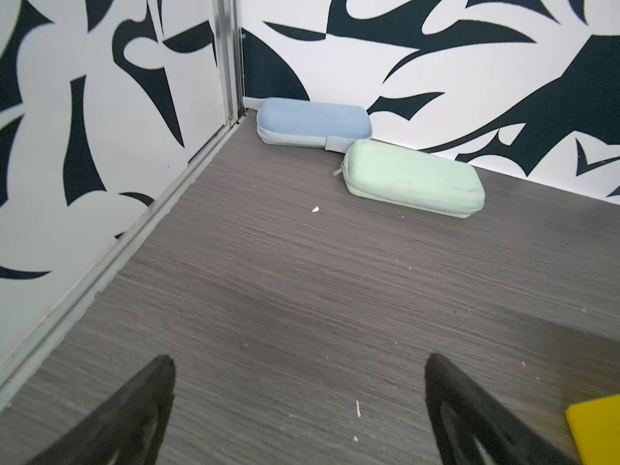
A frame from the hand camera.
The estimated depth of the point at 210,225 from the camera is 0.301 metres.
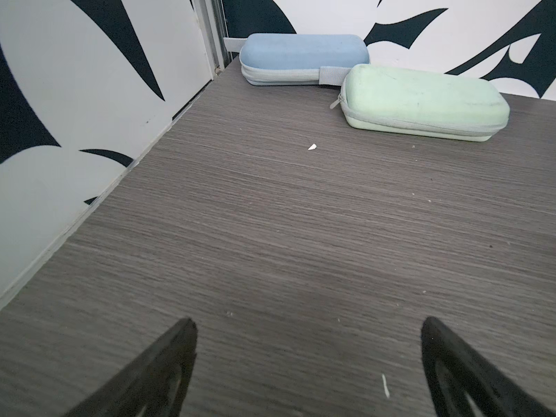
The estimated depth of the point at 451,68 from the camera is 0.349 metres.
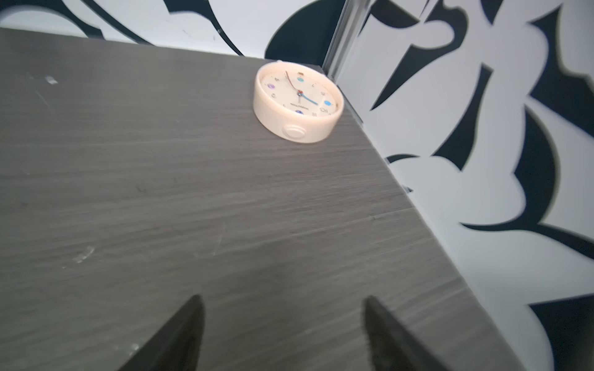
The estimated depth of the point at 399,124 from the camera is 0.349 metres.
